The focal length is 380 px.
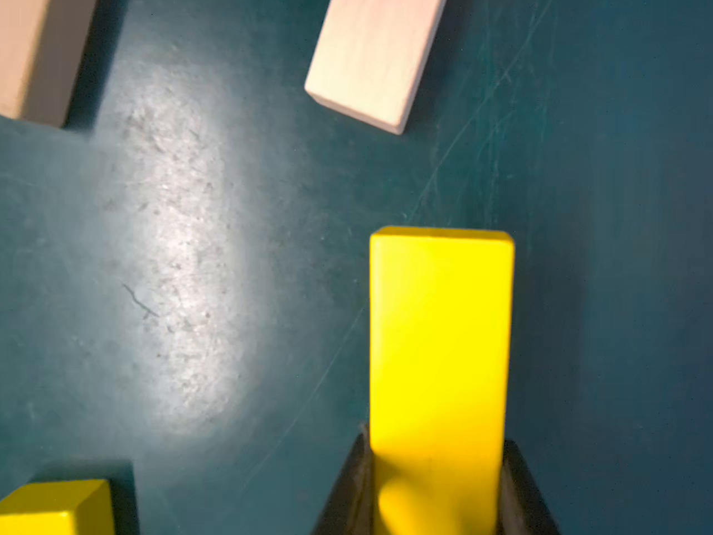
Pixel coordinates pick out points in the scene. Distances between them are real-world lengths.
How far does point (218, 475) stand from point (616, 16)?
0.20 meters

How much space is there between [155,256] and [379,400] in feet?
0.31

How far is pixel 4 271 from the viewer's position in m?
0.15

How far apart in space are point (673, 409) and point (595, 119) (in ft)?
0.33

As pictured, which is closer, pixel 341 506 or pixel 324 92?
pixel 341 506

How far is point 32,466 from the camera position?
150 mm

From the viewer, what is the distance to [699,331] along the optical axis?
11.4 cm

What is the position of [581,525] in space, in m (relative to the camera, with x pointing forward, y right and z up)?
(0.126, 0.082, -0.088)

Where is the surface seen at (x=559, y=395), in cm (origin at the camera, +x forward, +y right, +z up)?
(12.3, 7.2, -4.2)

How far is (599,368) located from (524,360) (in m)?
0.03

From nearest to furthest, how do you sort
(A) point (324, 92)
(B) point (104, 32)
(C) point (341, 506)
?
1. (C) point (341, 506)
2. (A) point (324, 92)
3. (B) point (104, 32)

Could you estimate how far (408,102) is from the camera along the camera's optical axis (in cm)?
10.7

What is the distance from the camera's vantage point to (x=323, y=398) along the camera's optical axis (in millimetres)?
134

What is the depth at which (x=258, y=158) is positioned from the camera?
129mm

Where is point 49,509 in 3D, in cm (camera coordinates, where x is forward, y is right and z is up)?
(13.6, -9.4, -7.1)

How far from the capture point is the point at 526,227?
119 millimetres

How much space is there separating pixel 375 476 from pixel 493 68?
11.5 cm

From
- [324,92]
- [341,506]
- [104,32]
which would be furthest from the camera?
[104,32]

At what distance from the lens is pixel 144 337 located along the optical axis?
14.0 centimetres

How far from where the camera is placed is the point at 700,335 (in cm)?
11.4

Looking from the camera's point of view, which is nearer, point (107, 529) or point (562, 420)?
point (562, 420)

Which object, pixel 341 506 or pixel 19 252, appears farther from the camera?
pixel 19 252

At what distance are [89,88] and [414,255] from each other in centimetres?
12.3
